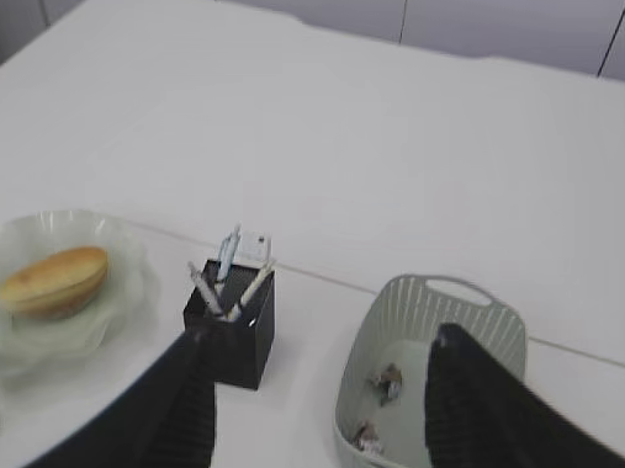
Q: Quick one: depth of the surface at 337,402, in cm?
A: 53.9
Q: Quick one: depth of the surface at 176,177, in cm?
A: 87.8
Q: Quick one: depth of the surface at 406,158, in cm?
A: 91.6
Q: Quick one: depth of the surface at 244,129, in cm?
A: 95.7
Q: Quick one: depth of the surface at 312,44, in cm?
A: 113.6
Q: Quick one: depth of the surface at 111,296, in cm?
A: 71.9
